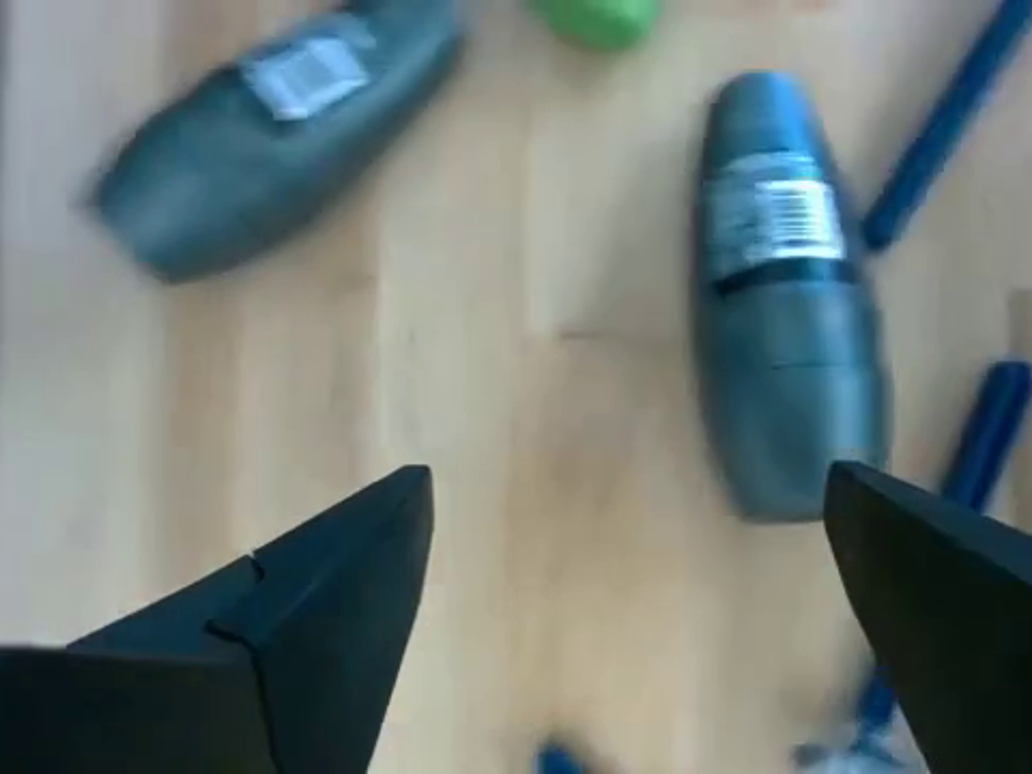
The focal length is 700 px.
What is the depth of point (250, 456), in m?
0.213
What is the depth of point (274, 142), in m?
0.182
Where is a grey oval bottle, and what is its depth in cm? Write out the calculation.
Location: (787, 291)
Endpoints: (693, 309), (870, 283)
Span in the image = √((870 − 693)² + (309 − 283)²) = 179 px
True span ≈ 4.1 cm
Depth = focal length × true span / span in the image = 700 × 4.1 / 179 = 16.0 cm
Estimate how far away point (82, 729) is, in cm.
4.0
